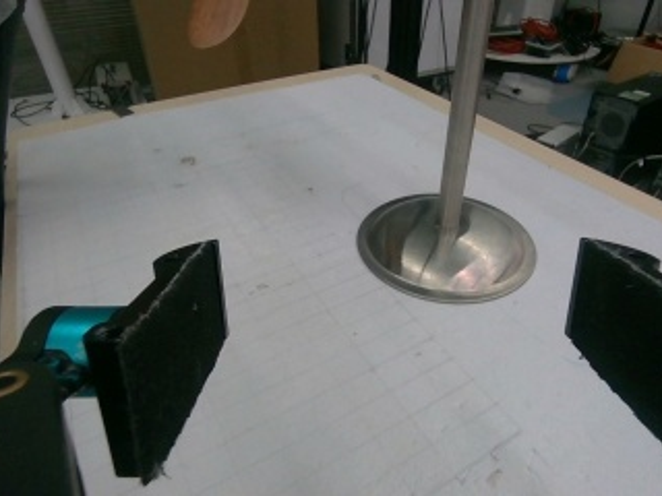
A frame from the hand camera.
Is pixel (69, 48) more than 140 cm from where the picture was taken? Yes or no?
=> yes
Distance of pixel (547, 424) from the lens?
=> About 24.3 cm from the camera.
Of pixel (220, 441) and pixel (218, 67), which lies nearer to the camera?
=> Pixel (220, 441).
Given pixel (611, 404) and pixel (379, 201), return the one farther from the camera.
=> Probably pixel (379, 201).
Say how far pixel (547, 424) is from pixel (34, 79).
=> It comes to 306.1 cm.
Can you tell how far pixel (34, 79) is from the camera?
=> Roughly 253.1 cm from the viewpoint.
